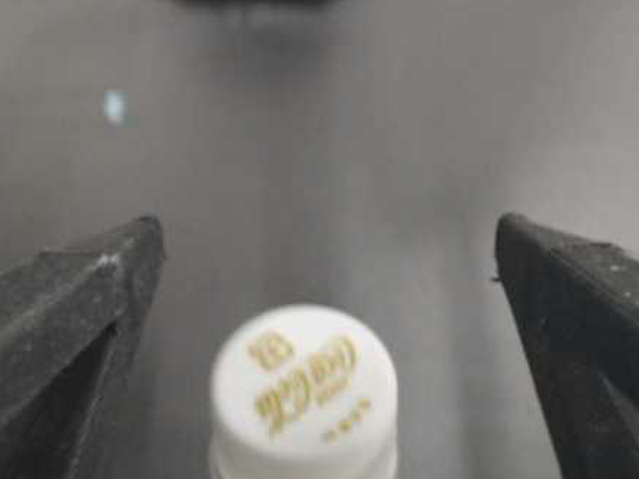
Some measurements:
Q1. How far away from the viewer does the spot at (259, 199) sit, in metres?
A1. 0.343 metres

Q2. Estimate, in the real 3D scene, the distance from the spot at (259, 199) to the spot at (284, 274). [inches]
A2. 1.6 inches

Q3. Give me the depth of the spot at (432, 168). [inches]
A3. 14.2 inches

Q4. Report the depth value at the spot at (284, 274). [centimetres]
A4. 31.5 centimetres

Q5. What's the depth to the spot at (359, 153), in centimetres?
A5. 36.5 centimetres

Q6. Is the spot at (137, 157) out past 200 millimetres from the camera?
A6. Yep

